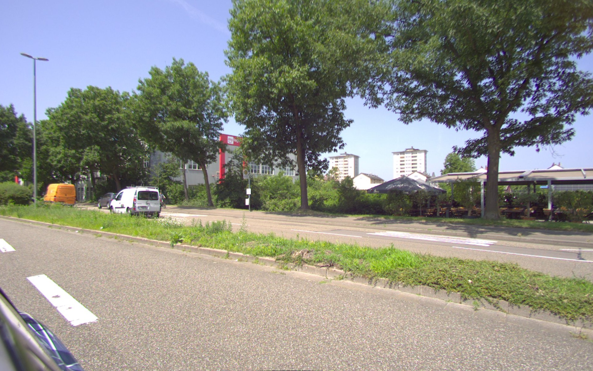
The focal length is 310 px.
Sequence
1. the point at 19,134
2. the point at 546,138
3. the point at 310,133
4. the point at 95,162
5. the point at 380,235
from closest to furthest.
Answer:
the point at 380,235 < the point at 546,138 < the point at 310,133 < the point at 95,162 < the point at 19,134

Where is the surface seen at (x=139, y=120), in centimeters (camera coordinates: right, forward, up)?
(-1273, 2578, 521)

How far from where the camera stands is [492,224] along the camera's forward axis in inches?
544

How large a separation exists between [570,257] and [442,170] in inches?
2768

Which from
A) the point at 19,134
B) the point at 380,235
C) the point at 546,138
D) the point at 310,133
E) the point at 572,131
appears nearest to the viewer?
the point at 380,235

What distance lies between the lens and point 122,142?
153 feet

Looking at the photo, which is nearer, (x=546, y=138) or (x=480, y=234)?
(x=480, y=234)

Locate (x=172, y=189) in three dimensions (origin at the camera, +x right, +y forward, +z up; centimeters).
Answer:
(-1862, 4795, -70)

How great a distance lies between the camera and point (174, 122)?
26.5 m

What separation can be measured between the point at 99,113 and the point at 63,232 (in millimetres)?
36697

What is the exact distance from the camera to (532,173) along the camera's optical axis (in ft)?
78.1

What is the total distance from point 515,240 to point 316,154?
50.2ft

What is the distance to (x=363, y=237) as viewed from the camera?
10551mm

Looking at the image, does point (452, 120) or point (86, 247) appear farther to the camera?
point (452, 120)

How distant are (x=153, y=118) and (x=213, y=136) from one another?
566cm

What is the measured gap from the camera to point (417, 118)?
19.1m

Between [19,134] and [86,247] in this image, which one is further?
[19,134]

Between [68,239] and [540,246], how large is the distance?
1476cm

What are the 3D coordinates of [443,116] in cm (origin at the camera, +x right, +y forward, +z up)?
(795, 1619, 348)

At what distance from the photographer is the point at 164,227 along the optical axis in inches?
396

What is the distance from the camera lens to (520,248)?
8.96m

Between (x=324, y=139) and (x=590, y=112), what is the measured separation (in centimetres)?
1261

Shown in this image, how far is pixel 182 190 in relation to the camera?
47673 millimetres
